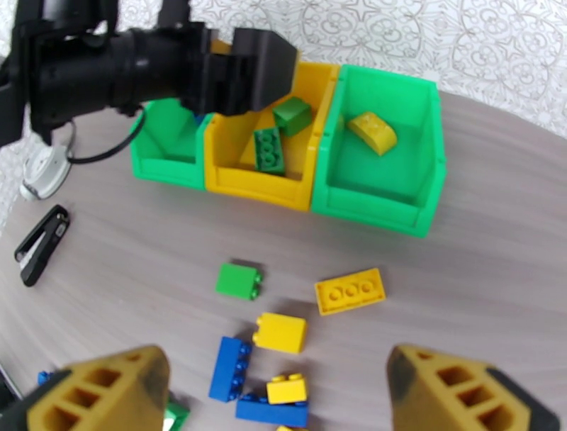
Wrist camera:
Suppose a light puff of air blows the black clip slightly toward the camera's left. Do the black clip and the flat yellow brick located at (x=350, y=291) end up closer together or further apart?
Further apart.
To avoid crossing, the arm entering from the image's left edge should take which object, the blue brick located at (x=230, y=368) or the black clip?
The black clip.
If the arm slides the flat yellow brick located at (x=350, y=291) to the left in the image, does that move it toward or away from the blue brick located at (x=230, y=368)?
Toward.
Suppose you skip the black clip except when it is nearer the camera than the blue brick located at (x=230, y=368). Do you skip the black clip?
Yes.
